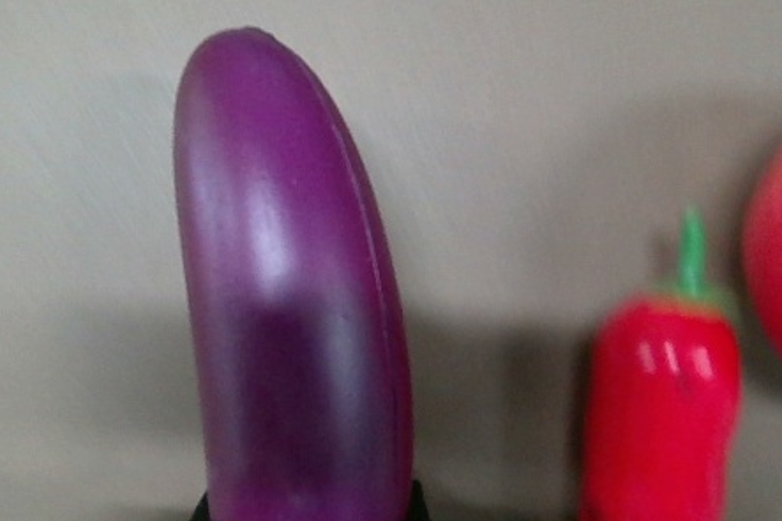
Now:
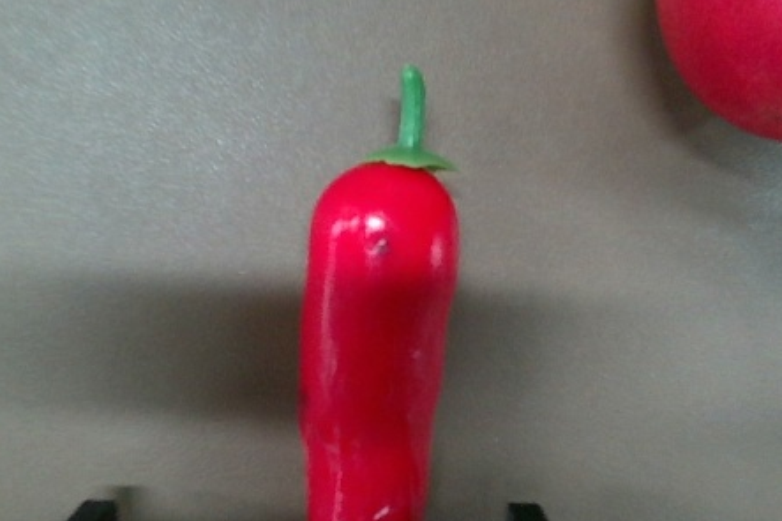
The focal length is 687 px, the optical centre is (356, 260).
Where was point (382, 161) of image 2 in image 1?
[675, 298]
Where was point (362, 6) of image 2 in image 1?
[632, 150]
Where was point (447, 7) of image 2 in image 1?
[711, 148]
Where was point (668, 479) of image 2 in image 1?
out of view
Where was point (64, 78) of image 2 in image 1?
hidden
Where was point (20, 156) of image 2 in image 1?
hidden
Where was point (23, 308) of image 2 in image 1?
hidden
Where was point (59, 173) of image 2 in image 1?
hidden
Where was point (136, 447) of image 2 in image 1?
out of view
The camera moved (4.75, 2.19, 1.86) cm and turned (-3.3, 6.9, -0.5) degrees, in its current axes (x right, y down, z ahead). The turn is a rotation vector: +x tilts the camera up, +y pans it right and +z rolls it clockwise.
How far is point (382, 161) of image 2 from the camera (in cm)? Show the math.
Same point in image 1: (675, 298)
Lens distortion: small
With the camera's turn undone = (675, 298) rotated by (3.3, -6.9, 0.5) degrees = (579, 260)
Shift in x = 579 - 382 = 197 px
Pixels from centre = 579 - 356 = 223 px
Depth = (focal length * move right - pixels from centre * move ahead) / shift = (687 * 4.75 - 223 * 1.86) / 197 = (3263.25 - 414.78) / 197 = 2848.47 / 197 = 14.5 cm
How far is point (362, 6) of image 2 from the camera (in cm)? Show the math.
Same point in image 1: (632, 150)
Lens distortion: small
With the camera's turn undone = (632, 150) rotated by (3.3, -6.9, 0.5) degrees = (543, 116)
Shift in x = 543 - 362 = 181 px
Pixels from centre = 543 - 356 = 187 px
Depth = (focal length * move right - pixels from centre * move ahead) / shift = (687 * 4.75 - 187 * 1.86) / 181 = (3263.25 - 347.82) / 181 = 2915.43 / 181 = 16.1 cm
